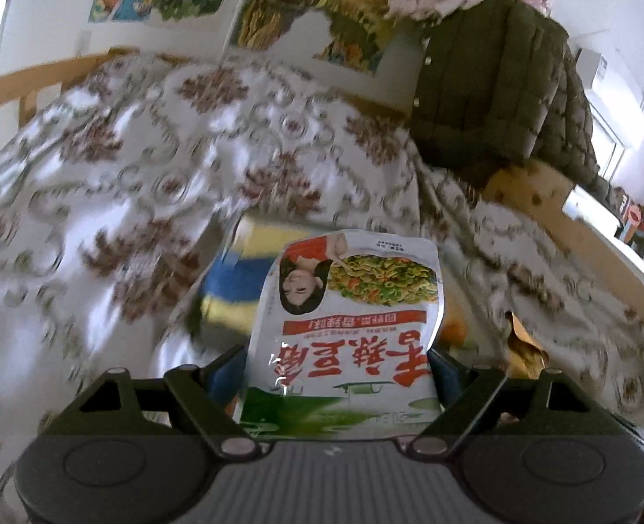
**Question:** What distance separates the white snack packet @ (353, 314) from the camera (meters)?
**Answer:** 0.143 m

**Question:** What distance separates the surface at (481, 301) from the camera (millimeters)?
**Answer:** 469 mm

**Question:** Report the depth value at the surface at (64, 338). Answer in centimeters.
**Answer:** 20.5 cm

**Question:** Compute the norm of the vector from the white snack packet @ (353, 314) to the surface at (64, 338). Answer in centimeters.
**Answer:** 24.2 cm

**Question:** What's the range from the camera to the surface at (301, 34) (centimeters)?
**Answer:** 91.8 cm

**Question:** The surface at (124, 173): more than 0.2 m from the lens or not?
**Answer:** yep

